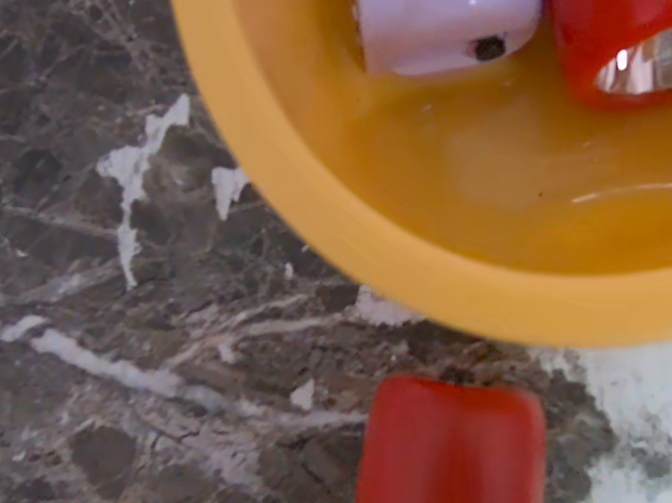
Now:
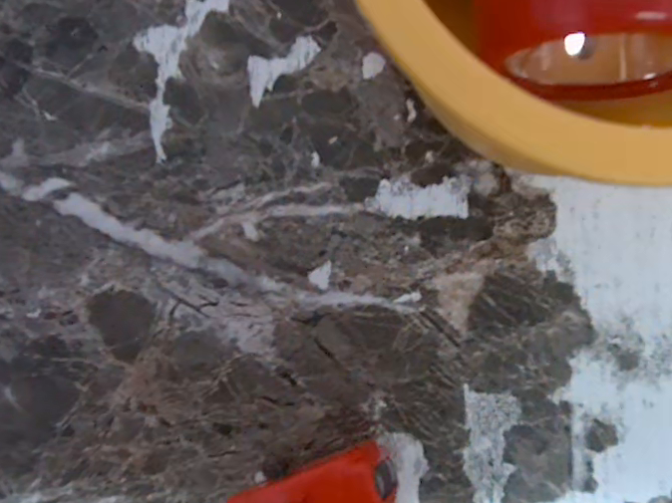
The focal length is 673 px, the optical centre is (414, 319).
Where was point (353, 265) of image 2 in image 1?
[337, 381]
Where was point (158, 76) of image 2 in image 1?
[122, 200]
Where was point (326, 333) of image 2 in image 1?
[313, 457]
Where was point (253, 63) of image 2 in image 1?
[218, 175]
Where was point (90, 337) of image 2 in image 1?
[74, 477]
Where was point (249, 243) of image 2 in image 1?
[226, 366]
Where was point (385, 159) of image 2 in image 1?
hidden
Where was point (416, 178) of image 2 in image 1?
hidden
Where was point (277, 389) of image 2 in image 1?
out of view
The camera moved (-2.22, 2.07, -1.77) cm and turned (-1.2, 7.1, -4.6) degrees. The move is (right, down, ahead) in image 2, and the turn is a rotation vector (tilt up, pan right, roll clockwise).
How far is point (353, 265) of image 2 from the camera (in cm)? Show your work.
Match in image 1: (337, 381)
Lens distortion: small
Corrected for the turn = (337, 381) rotated by (1.2, -7.1, 4.6) degrees = (247, 358)
Parallax in x = 247 − 353 = -106 px
Pixels from centre = 247 − 414 = -167 px
Depth = (focal length × move right − pixels from centre × move ahead) / parallax = (673 × (-2.22) − (-167) × (-1.77)) / (-106) = (-1494.06 − 295.59) / (-106) = -1789.65 / (-106) = 16.9 cm
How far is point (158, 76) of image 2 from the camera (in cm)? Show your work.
Match in image 1: (122, 200)
Lens distortion: small, but non-square pixels can throw off triangulation
Estimated depth ≈ 16.8 cm
